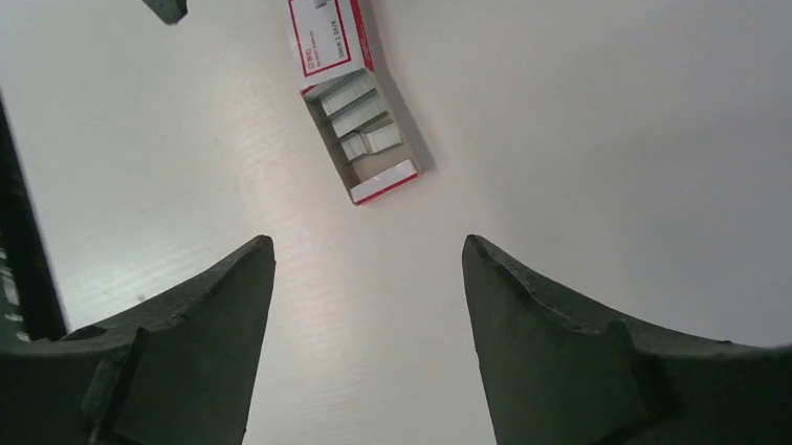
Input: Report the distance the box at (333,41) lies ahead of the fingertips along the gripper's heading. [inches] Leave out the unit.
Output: 4.7
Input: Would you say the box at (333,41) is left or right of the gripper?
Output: left
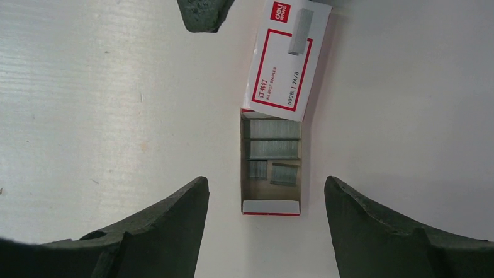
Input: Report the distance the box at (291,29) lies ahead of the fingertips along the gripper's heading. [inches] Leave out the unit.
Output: 2.8
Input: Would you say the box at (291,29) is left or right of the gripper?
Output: right
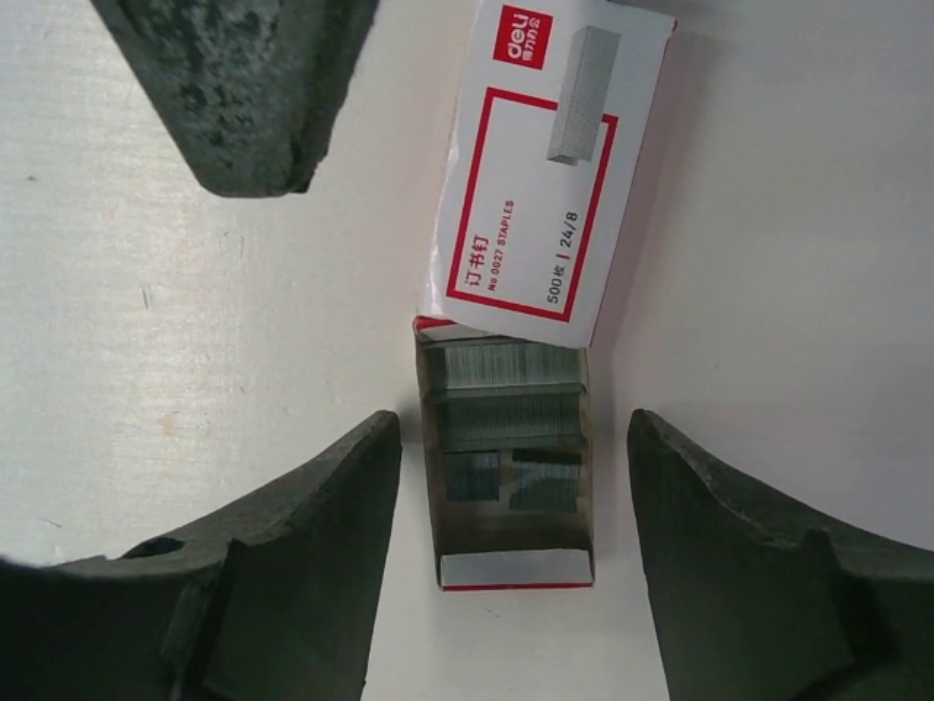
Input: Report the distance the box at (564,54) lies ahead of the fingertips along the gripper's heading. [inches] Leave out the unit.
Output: 1.6
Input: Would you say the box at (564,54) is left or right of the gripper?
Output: right
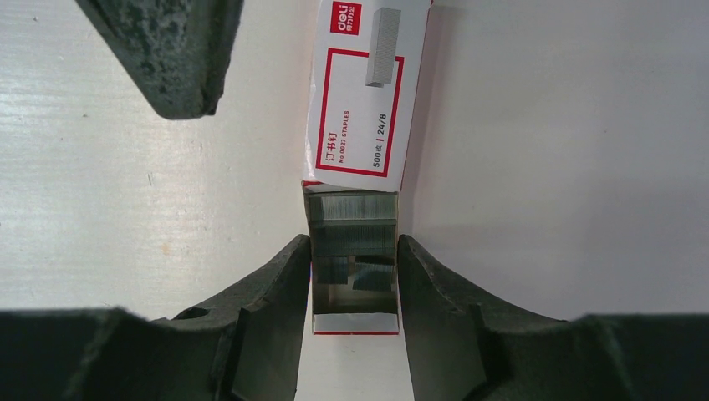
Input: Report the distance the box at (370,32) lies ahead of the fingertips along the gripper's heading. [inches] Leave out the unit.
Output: 1.6
